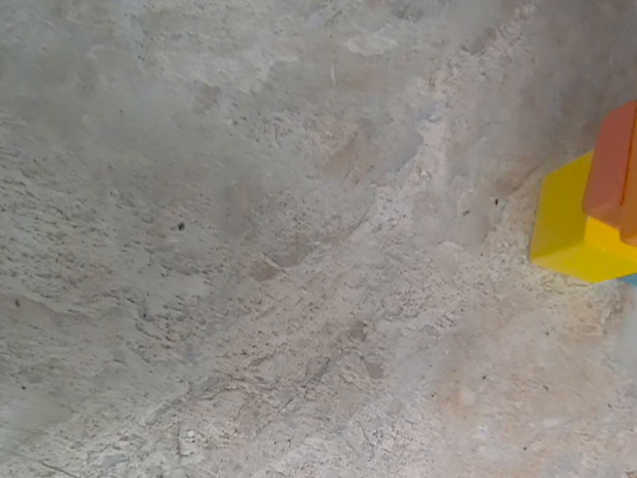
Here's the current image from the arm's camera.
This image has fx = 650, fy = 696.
Query: Depth to point column 436, row 200, please.
Result: 23 centimeters
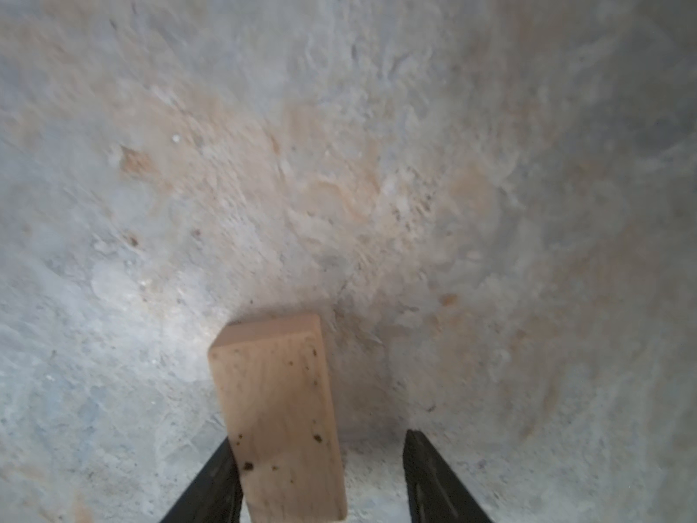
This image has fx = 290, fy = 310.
Query: Depth to point column 522, row 378, please.
Result: 10 centimeters
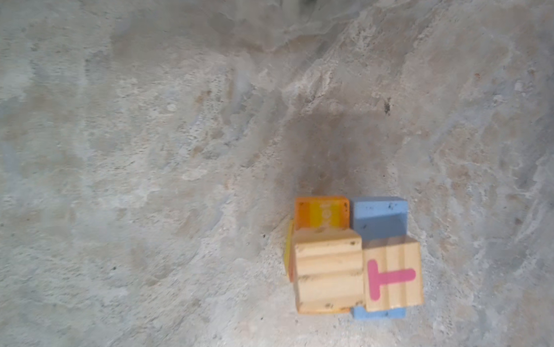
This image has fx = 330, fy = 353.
Query: Depth to point column 275, row 174, please.
Result: 23 centimeters
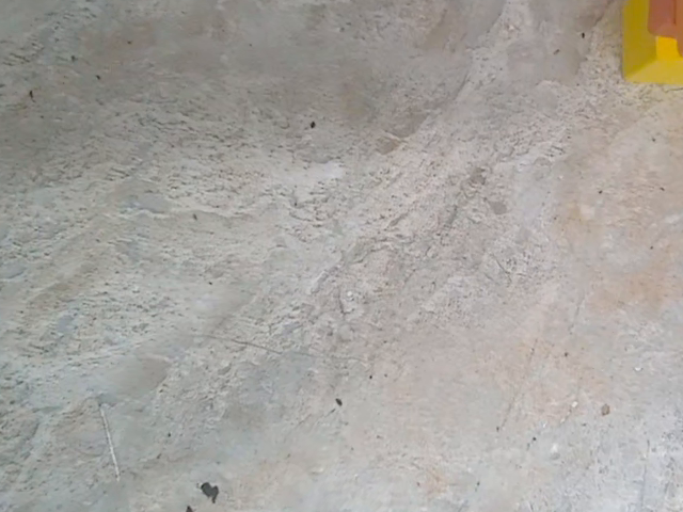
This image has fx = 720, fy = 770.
Query: Depth to point column 649, row 323, please.
Result: 26 centimeters
